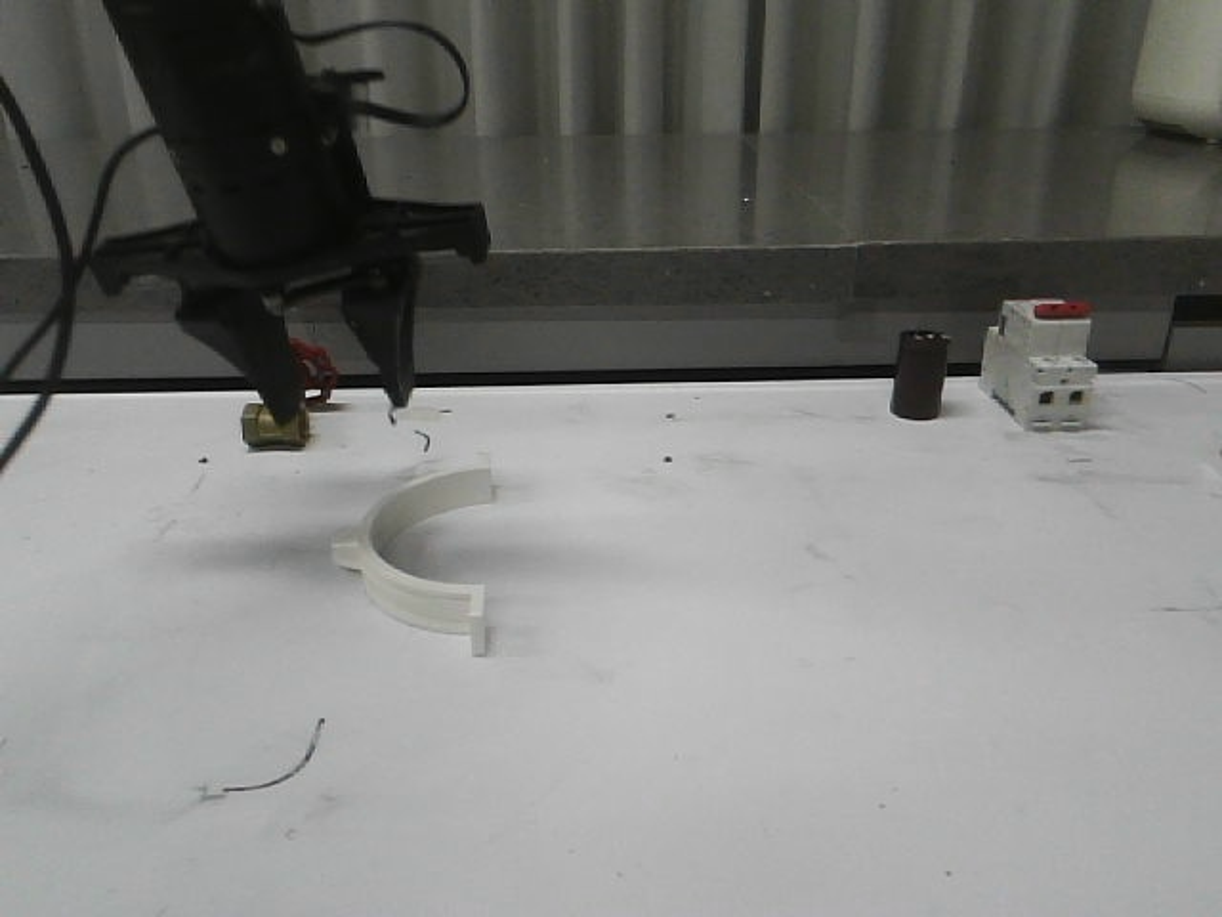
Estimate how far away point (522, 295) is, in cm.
62.7
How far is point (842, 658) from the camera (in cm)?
37.9
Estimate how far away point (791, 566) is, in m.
0.440
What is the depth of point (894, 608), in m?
0.410
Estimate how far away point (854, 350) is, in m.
0.660
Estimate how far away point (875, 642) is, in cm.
38.9
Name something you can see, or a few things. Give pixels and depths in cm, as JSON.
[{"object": "white rice cooker appliance", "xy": [1177, 75], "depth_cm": 101.6}]
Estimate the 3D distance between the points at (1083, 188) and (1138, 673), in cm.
113.2
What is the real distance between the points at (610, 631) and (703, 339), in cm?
31.0
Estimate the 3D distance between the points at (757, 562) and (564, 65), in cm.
93.0
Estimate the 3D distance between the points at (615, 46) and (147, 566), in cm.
101.1
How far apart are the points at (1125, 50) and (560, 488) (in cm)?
114.5
